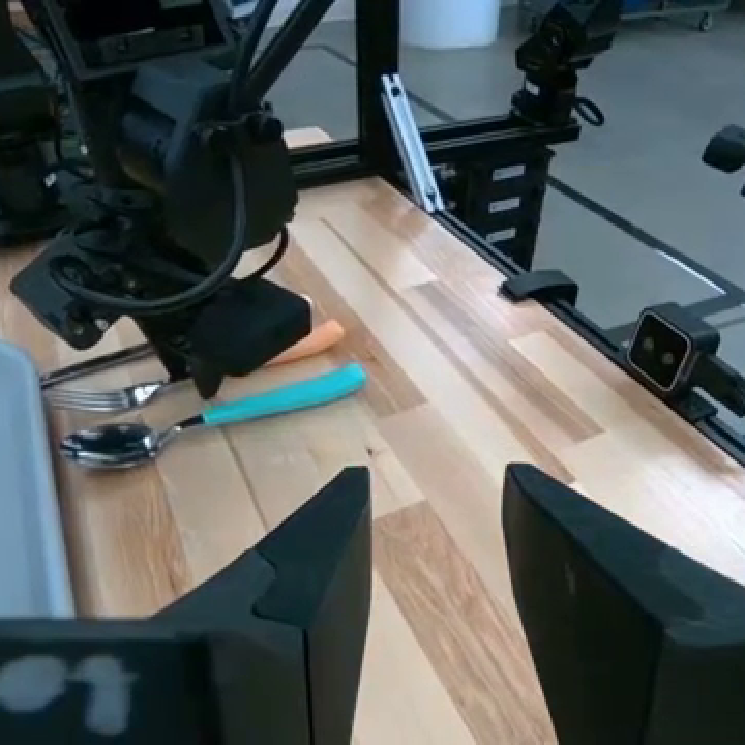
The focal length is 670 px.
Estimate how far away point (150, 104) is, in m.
0.283
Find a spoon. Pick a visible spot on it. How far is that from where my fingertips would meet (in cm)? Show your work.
Where the fingertips would meet: pixel (445, 496), depth ≈ 11.0 cm
Spoon: pixel (114, 445), depth ≈ 39.8 cm
Ahead = object depth - fingertip depth = 39.8 - 11.0 = 28.8 cm
Right of the fingertips ≈ -17.0 cm
Down from the fingertips ≈ 2.1 cm
Distance = √(ahead² + right² + down²) = √(28.8² + (-17.0)² + 2.1²) = 33.5 cm
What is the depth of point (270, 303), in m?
0.379
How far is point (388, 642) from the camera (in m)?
0.317
